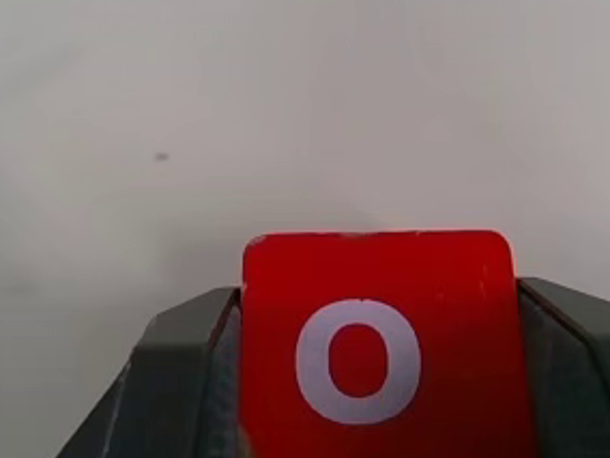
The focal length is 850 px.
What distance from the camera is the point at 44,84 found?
13.2 centimetres

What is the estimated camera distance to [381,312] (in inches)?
3.72

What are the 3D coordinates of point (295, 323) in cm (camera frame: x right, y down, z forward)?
(-0.1, 1.1, 9.5)

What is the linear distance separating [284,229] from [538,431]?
0.05 meters

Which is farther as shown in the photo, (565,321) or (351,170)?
(351,170)

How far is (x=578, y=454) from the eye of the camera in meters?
0.07

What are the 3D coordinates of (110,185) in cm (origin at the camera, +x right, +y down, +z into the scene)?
(-2.8, -0.6, 12.4)

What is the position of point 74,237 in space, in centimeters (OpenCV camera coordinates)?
(-3.2, 0.1, 12.1)

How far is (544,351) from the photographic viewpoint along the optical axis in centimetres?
8.5

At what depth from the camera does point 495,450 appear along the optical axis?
0.290 feet

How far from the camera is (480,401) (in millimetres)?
90

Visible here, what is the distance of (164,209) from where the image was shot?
12.3 cm

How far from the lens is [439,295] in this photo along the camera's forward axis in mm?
95

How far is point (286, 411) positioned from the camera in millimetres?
92

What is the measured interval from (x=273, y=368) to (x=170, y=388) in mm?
22

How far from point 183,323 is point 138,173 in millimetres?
44

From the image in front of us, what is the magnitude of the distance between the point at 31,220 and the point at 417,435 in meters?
0.07

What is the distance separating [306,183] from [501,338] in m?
0.04
